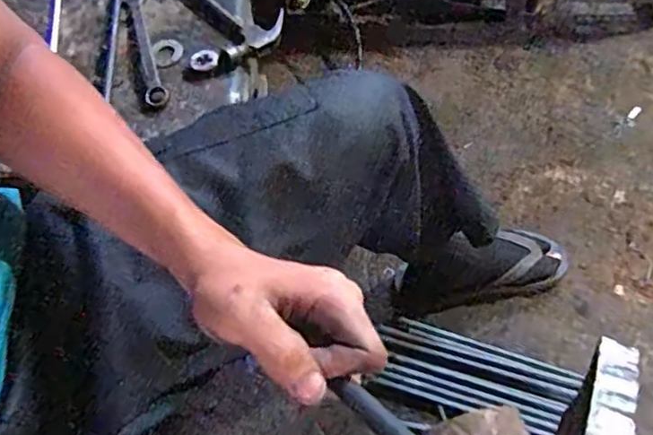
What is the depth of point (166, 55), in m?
0.760
